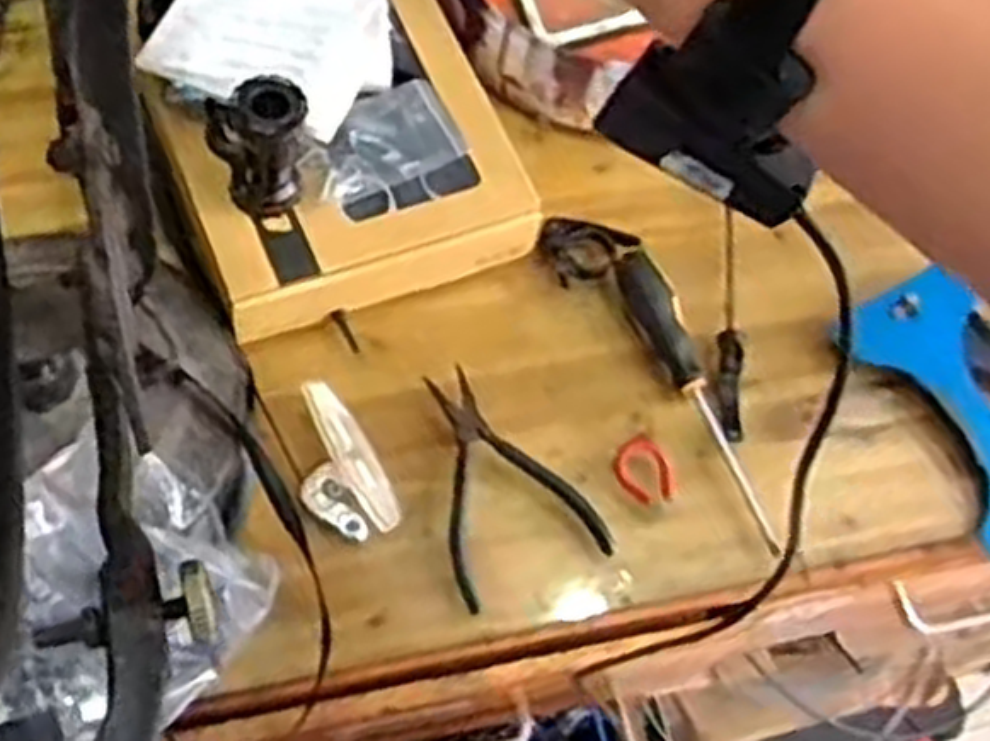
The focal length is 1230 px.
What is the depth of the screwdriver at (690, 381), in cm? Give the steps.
Edge pixels: (624, 252), (777, 555)
Real size across the view: about 22.5 cm
Apparent size = sqrt((777 - 624)^2 + (555 - 252)^2) = 339 px
Depth = focal length * real size / apparent size = 1230 * 22.5 / 339 = 81.6 cm
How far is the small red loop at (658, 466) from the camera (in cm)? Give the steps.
Edge pixels: (625, 441), (665, 501)
Real size across the view: about 4.7 cm
Apparent size = sqrt((665 - 625)^2 + (501 - 441)^2) = 72 px
Depth = focal length * real size / apparent size = 1230 * 4.7 / 72 = 80.3 cm
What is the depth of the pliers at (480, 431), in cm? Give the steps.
Edge pixels: (424, 379), (614, 551)
Real size across the view: about 16.5 cm
Apparent size = sqrt((614 - 424)^2 + (551 - 379)^2) = 256 px
Depth = focal length * real size / apparent size = 1230 * 16.5 / 256 = 79.3 cm
